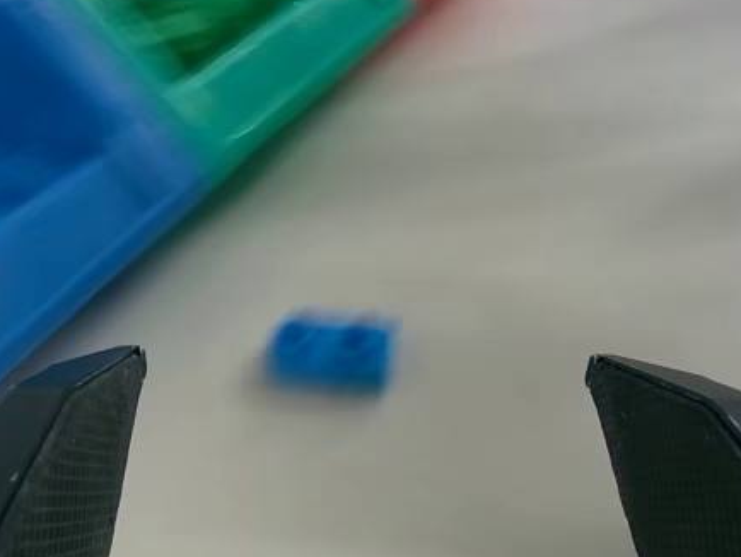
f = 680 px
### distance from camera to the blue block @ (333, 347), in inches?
roughly 7.1 in

